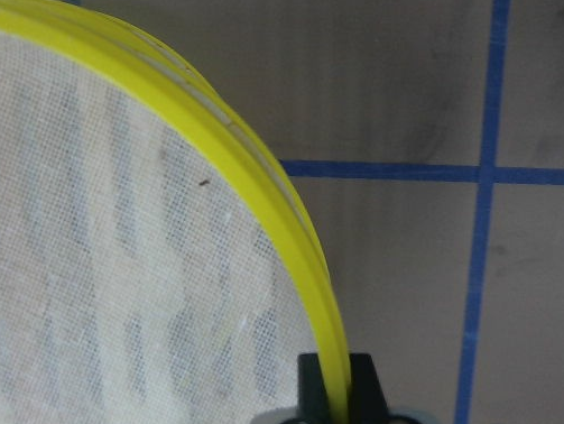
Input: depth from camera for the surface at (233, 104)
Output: 0.299 m
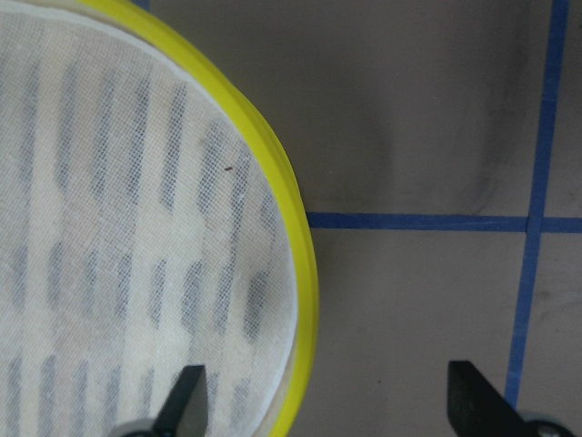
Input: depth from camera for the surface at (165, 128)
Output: 0.172 m
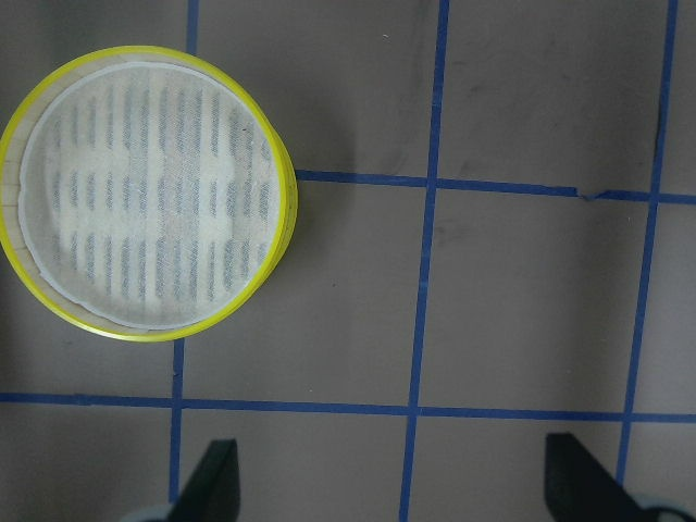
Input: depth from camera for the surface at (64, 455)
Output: 0.514 m
